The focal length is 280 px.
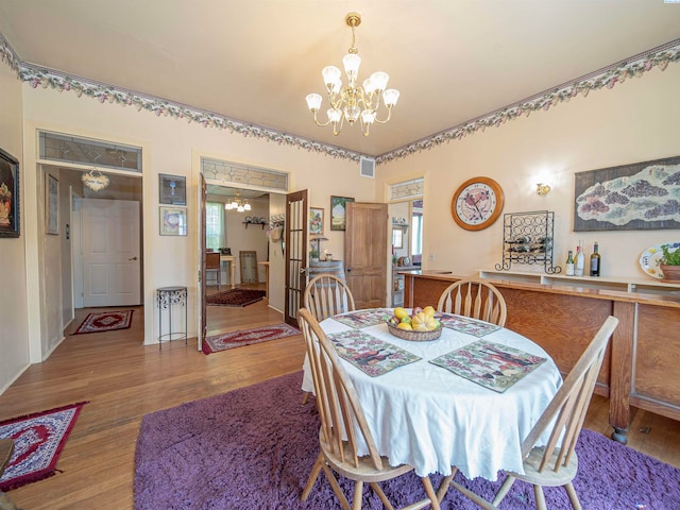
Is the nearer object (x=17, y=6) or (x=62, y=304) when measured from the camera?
(x=17, y=6)

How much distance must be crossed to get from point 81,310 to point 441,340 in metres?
6.13

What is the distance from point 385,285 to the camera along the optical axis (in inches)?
192

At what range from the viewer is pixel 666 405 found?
5.57 feet

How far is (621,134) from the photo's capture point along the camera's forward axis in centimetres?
255

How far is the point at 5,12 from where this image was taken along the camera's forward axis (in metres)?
2.03

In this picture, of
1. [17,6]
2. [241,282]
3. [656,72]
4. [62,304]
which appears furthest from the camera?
[241,282]

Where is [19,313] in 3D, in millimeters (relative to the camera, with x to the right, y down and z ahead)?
(-2889, 532, 2521)

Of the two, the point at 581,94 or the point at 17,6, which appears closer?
the point at 17,6

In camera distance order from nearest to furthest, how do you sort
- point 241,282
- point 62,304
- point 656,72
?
point 656,72 < point 62,304 < point 241,282

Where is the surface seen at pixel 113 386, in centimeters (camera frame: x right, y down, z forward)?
(-191, 111, 236)

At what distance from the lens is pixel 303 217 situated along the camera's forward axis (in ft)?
12.8

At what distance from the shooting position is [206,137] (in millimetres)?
3572

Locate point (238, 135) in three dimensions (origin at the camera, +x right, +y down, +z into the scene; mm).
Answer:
(-1380, -1626, 3803)

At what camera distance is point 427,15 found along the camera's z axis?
6.57ft

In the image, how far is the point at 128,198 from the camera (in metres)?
5.36

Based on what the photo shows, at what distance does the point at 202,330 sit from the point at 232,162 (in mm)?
2198

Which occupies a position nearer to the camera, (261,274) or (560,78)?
(560,78)

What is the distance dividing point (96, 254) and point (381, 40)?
5895 mm

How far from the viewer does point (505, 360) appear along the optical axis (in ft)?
3.99

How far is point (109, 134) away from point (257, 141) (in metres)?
1.65

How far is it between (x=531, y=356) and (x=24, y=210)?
419 cm

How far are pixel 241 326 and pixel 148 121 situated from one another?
281 centimetres
